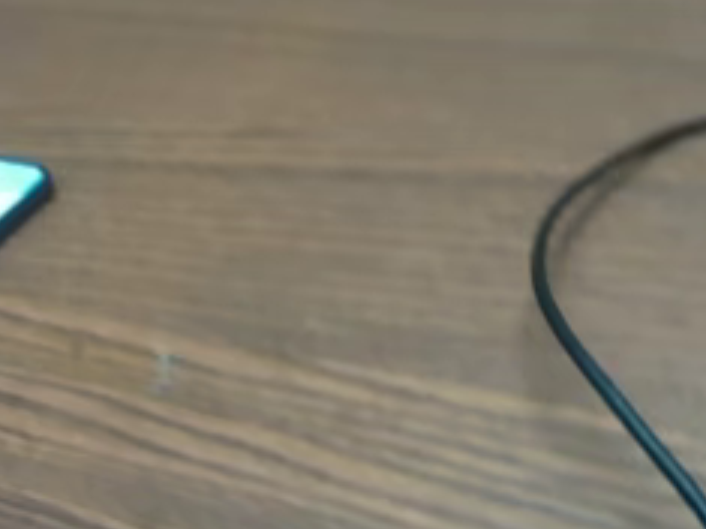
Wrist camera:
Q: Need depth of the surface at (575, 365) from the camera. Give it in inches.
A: 11.2 in.
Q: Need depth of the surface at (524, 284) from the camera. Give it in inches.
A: 12.6 in.
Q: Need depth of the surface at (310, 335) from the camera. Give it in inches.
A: 12.4 in.
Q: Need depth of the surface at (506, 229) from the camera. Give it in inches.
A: 13.6 in.
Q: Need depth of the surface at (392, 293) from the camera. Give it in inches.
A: 12.8 in.
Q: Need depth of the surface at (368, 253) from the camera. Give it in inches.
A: 13.5 in.
